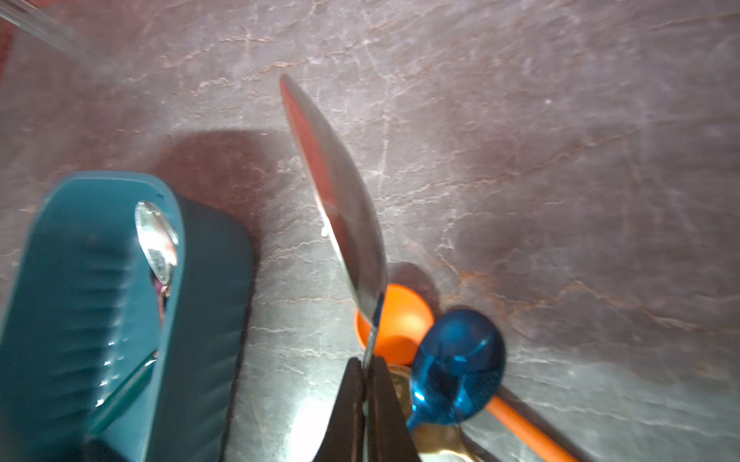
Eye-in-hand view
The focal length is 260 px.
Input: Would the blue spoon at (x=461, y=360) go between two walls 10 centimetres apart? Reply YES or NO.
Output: YES
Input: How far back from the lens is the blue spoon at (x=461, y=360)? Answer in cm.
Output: Close to 13 centimetres.
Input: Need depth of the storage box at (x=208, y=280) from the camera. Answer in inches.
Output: About 6 inches.
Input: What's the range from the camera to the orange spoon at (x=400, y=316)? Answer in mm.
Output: Roughly 152 millimetres from the viewpoint.
